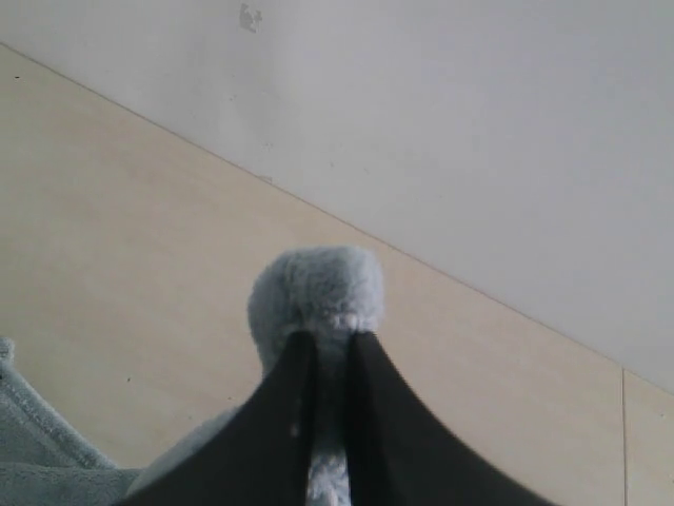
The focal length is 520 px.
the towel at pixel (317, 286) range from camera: 12 centimeters
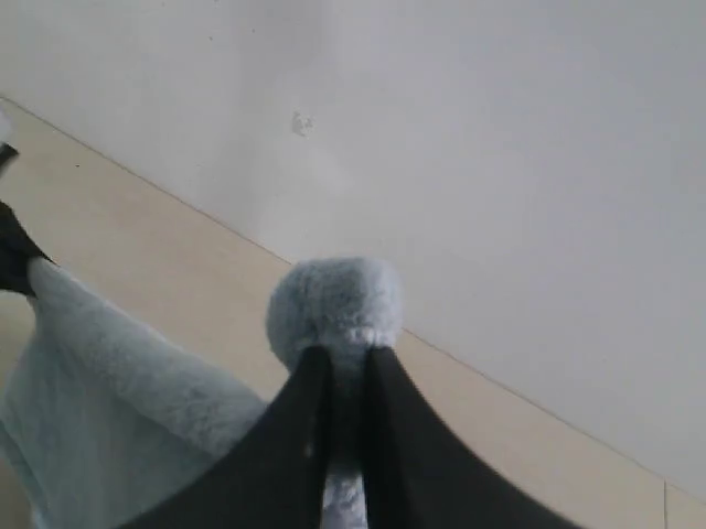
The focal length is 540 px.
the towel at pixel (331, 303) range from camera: 12 centimeters
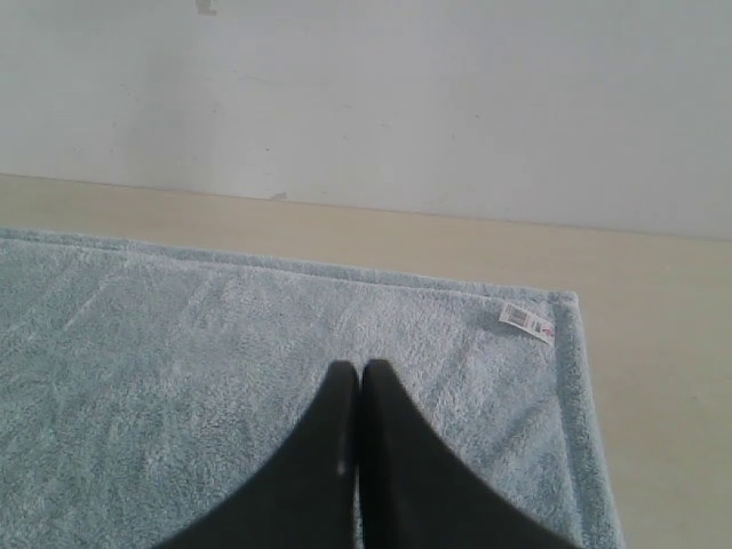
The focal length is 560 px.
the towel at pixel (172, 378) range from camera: 42 centimeters
